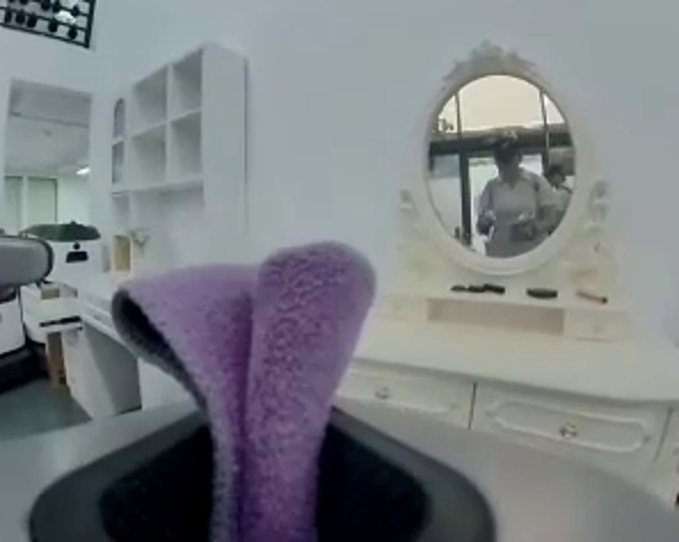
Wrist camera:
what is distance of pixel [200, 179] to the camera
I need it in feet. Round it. 4 ft
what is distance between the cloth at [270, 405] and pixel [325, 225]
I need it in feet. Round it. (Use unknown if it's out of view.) 4 ft
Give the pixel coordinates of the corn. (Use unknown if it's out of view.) unknown
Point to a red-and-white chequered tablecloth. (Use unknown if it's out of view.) unknown
